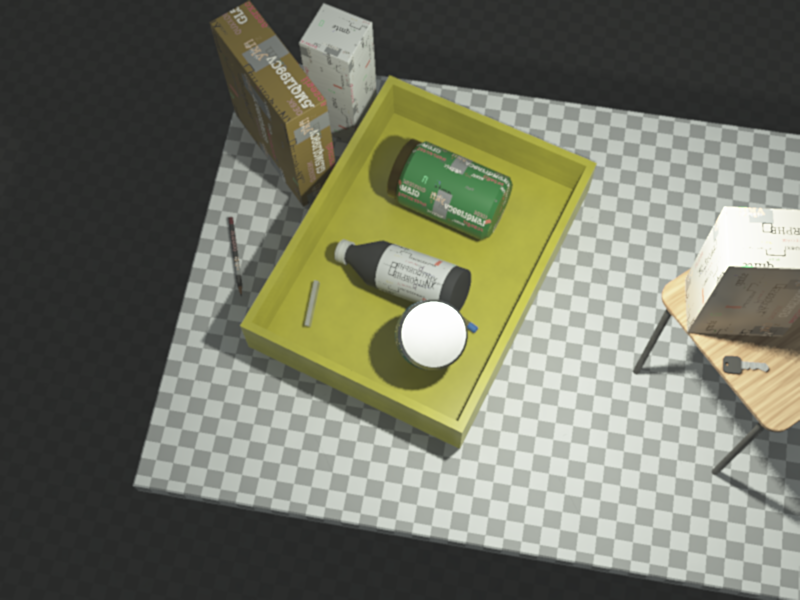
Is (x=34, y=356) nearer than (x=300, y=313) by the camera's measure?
No

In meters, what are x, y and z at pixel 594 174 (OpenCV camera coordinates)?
(0.264, -0.170, 1.529)

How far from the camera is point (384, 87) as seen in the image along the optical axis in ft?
4.92

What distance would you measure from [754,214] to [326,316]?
23.52 inches

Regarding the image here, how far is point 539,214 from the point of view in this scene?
1.50 metres

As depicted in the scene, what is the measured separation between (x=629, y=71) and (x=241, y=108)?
114.7cm

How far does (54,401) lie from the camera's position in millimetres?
2134

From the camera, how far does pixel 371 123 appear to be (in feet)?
4.88

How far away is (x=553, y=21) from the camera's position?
244.1 cm

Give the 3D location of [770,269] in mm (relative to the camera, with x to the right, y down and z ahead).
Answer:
(338, -28, 1028)

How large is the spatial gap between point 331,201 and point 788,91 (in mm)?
1307

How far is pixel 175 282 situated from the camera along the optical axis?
2.22m

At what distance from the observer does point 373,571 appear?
200.3 cm

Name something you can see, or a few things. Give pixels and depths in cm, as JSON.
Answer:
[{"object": "box", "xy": [275, 101], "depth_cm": 133.1}]

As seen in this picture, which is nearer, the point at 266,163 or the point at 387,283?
the point at 387,283

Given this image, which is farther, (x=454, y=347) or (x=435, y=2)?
(x=435, y=2)

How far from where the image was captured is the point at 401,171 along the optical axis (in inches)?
56.86

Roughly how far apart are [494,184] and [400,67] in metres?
1.05
